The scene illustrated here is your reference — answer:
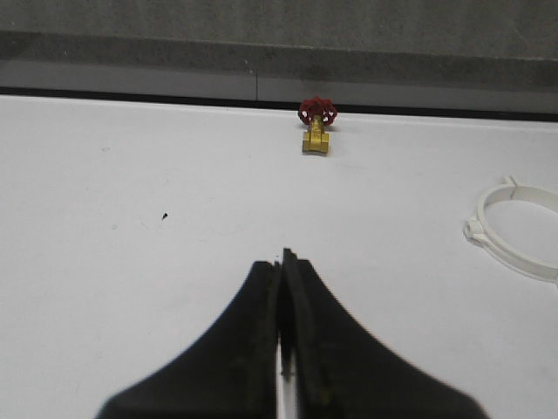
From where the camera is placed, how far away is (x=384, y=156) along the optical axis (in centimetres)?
55.0

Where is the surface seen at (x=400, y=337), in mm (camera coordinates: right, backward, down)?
(102, -363, 124)

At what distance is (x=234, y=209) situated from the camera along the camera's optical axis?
1.547 ft

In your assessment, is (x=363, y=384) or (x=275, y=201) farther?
(x=275, y=201)

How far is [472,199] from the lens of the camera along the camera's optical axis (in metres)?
0.495

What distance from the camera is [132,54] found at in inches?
22.98

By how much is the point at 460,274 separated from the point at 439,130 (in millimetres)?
249

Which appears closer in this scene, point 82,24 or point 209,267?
point 209,267

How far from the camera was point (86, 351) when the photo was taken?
1.132ft

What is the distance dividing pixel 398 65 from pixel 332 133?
0.123m

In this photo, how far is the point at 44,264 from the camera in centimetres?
40.8

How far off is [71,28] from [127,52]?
0.254 ft

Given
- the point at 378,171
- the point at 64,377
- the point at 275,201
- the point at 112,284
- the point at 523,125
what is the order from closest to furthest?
1. the point at 64,377
2. the point at 112,284
3. the point at 275,201
4. the point at 378,171
5. the point at 523,125

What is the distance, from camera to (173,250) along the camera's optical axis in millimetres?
425

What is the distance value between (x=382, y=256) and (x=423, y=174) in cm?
15.0

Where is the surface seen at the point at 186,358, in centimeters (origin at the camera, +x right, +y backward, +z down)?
(-1.5, -7.1, 2.8)

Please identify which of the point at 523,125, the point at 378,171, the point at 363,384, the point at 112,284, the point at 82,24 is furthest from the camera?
the point at 523,125

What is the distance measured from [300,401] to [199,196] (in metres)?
0.428

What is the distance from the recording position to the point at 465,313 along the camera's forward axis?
1.250 feet

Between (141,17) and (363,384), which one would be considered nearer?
(363,384)

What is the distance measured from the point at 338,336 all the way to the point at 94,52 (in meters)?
0.608

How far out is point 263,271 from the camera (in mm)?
118

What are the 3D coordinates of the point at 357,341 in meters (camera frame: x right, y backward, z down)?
(0.014, -0.077, 0.027)
